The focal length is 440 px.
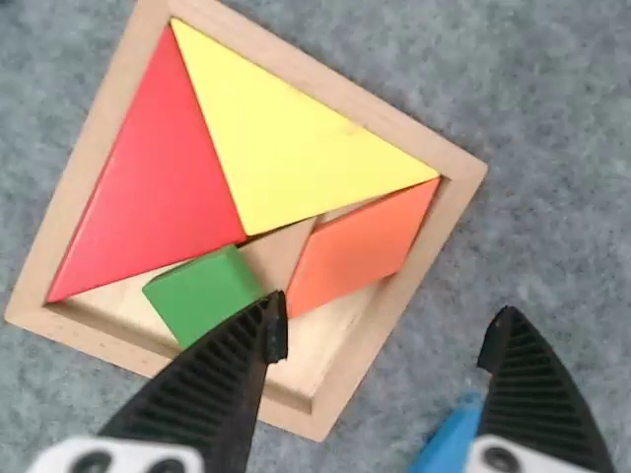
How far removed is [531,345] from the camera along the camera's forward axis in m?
0.102

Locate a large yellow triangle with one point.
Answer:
(286, 149)

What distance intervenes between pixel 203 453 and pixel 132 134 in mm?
100

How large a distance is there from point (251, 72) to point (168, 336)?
3.78 inches

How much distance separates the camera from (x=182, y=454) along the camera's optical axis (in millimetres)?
72

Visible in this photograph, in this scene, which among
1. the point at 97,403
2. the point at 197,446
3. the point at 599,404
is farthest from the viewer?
the point at 599,404

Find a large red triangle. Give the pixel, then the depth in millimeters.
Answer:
[149,207], 143 millimeters

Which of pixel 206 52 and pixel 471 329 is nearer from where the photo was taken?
pixel 206 52

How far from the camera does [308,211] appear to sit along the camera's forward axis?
0.492ft

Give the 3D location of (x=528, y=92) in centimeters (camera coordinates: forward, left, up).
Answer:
(15.9, -7.3, 5.2)

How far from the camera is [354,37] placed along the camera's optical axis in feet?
0.486

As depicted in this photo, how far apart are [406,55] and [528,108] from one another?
0.161 feet

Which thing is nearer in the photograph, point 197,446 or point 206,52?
point 197,446

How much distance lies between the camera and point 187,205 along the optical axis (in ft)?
0.474

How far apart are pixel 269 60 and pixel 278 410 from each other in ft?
0.408

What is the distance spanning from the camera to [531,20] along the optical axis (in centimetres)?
15.3

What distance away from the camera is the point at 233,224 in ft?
0.483

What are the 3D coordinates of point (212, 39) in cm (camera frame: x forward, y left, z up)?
(13.5, 3.4, 5.9)

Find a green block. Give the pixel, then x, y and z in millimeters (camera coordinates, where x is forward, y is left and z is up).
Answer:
(202, 290), at (145, 40, -17)

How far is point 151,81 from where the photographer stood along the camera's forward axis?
0.135 m
